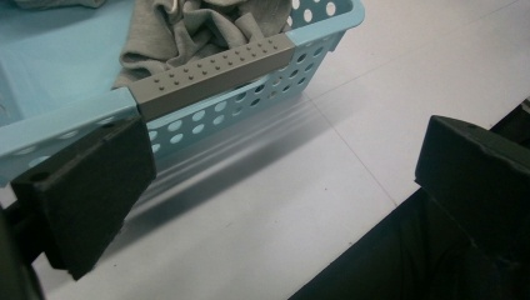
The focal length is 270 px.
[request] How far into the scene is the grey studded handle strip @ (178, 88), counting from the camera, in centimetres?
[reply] The grey studded handle strip @ (178, 88) sits about 10.7 cm away.
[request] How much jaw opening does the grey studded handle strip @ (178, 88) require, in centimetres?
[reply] About 1.6 cm across.
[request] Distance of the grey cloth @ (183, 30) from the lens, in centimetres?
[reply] Somewhere near 19.0 cm.
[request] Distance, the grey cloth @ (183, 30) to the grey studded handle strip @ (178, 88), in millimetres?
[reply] Around 104 mm.
